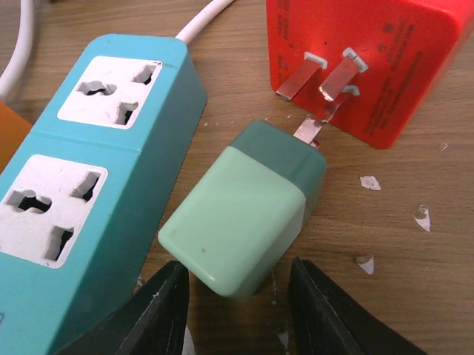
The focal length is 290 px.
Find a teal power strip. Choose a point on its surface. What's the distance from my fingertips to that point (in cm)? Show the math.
Where the fingertips would meet: pixel (239, 278), depth ≈ 9.6 cm
Teal power strip: pixel (87, 181), depth ≈ 9.5 cm
Forward = object depth − fingertip depth = 9.5 − 9.6 = -0.1 cm
Right of the fingertips ≈ -5.0 cm
Down from the fingertips ≈ -3.2 cm
Total distance = √(forward² + right² + down²) = √((-0.1)² + (-5.0)² + (-3.2)²) = 5.9 cm
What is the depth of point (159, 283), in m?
0.075
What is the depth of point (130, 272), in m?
0.102
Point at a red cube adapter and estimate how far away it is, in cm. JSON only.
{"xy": [386, 51], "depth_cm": 8.3}
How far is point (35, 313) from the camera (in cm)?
7.6
